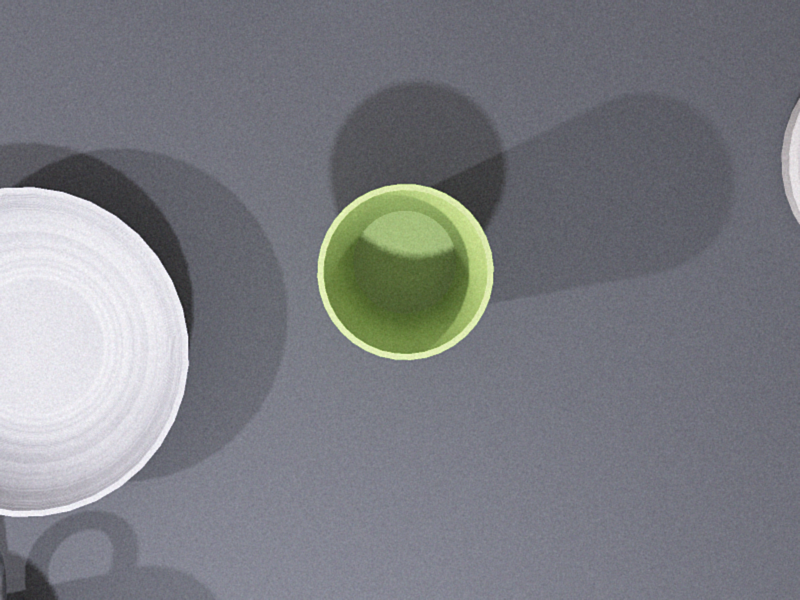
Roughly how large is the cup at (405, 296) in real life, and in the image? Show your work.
Physical size ≈ 9.0 cm
Endpoints: (405, 184), (405, 359)
Size in the image = 359 − 184 = 175 px
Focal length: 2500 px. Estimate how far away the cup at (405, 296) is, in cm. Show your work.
Depth = focal length × physical size ÷ size in the image = 2500 × 9.0 ÷ 175 = 128.6 cm
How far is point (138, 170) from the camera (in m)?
1.394
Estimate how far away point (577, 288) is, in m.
1.398
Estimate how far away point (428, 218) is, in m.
1.392
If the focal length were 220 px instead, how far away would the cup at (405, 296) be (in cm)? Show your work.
Depth = focal length × physical size ÷ size in the image = 220 × 9.0 ÷ 175 = 11.3 cm
